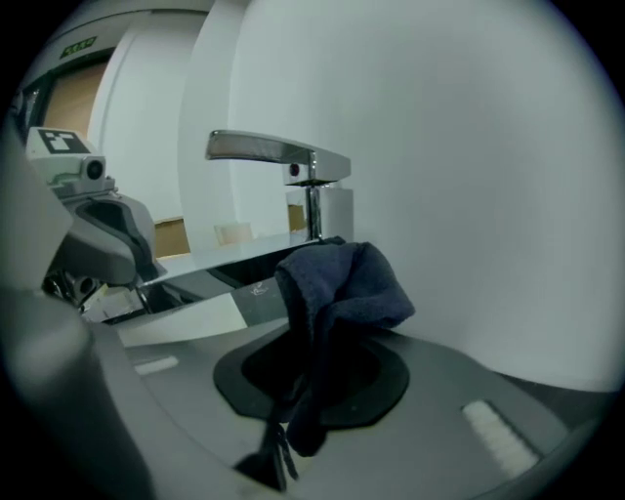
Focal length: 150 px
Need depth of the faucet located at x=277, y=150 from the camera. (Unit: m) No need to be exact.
0.08
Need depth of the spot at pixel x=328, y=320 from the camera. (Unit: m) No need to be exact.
0.08
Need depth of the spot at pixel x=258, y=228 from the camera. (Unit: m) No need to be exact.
0.39
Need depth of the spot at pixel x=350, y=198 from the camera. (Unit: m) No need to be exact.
0.11
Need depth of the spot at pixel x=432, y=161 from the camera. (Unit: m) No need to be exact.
0.09
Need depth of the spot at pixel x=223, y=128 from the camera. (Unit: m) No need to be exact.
0.43
